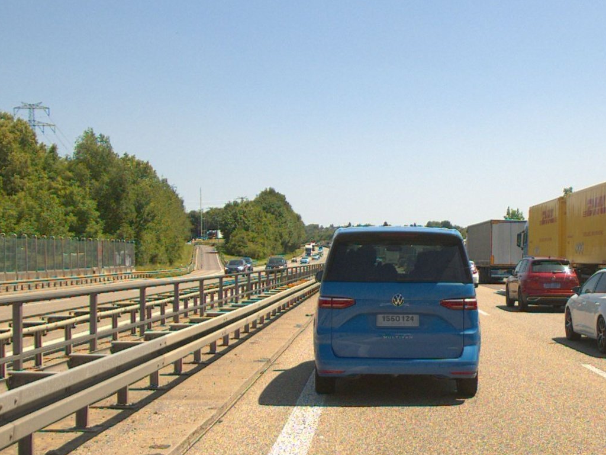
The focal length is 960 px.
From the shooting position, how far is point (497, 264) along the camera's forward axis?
60.0 metres

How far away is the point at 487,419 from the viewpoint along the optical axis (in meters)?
9.15

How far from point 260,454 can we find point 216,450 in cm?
38

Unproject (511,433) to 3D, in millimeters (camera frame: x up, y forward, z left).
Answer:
(-1758, 8398, -1862)

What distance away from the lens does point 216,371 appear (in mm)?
12464

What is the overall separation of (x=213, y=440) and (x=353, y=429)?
1304mm

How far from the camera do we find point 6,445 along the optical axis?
5440mm

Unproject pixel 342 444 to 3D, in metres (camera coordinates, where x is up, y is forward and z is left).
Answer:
(-1.73, 7.99, -0.33)

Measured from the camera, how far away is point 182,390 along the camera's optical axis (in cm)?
1080

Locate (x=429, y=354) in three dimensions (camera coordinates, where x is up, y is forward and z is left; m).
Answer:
(-1.31, 10.19, -1.37)

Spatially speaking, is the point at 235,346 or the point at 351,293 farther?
the point at 235,346

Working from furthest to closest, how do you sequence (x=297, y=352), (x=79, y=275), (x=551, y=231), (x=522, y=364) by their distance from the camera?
(x=79, y=275)
(x=551, y=231)
(x=297, y=352)
(x=522, y=364)

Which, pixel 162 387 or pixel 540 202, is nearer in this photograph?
pixel 162 387

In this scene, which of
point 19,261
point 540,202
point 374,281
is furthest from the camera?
point 19,261

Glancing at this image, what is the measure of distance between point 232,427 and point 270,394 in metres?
2.03

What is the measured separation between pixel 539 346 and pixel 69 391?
37.8ft

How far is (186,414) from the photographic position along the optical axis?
905cm

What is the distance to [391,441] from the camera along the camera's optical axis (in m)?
8.11

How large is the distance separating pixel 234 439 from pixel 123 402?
1.84 meters

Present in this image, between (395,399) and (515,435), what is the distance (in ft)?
8.26

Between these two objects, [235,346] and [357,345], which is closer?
[357,345]

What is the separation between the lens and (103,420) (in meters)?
8.73

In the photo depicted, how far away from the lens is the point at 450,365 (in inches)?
398
